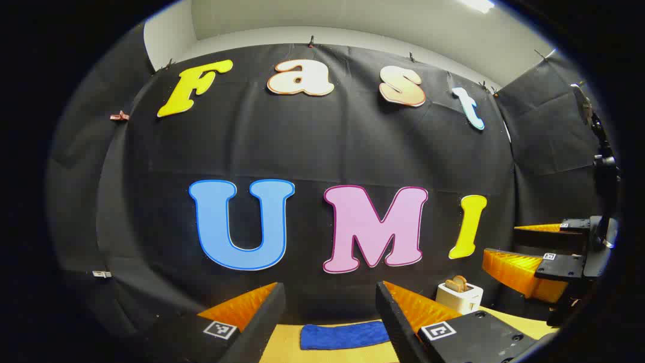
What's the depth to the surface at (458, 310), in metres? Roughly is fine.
About 0.42 m.
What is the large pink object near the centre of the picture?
A letter M
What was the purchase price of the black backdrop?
The photo cannot show that.
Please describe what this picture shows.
A wide-angle view shows colourful letters spelling "Fast UMI" on a black backdrop, with orange-tipped gripper fingers, a blue cloth and a small white toaster below.
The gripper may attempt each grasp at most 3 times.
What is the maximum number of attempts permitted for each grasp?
Each grasp may be attempted at most 3 times.
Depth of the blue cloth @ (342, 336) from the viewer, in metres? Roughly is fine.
Roughly 0.50 m.
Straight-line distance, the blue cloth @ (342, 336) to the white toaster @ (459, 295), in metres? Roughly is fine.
0.48 m
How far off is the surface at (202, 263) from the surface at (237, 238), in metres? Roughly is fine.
0.19 m or so.
